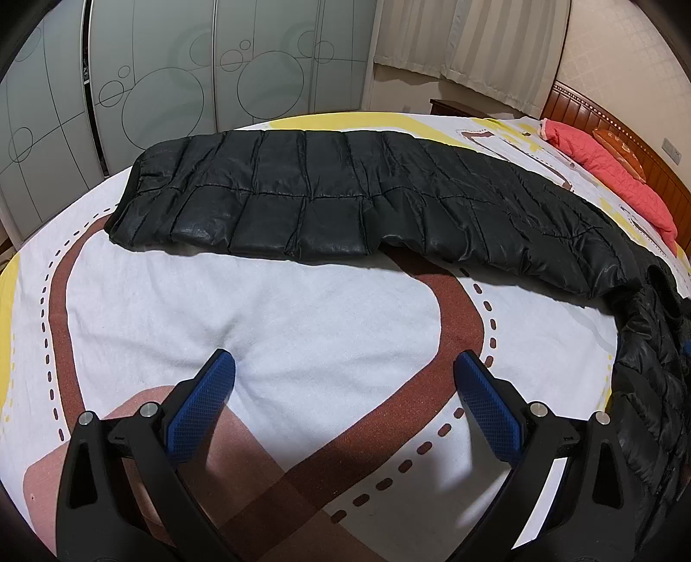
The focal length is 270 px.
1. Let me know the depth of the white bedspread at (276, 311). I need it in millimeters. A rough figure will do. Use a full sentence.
The white bedspread at (276, 311) lies at roughly 114 mm from the camera.
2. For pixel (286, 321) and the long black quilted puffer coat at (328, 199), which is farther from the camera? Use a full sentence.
Seen from the camera, of pixel (286, 321) and the long black quilted puffer coat at (328, 199) the further one is the long black quilted puffer coat at (328, 199).
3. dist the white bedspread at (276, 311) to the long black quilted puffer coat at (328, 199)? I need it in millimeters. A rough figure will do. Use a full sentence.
The Euclidean distance from the white bedspread at (276, 311) to the long black quilted puffer coat at (328, 199) measures 78 mm.
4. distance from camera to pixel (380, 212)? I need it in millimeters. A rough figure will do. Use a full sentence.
From where the picture was taken, pixel (380, 212) is about 141 mm away.
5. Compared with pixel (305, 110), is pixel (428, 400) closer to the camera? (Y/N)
Y
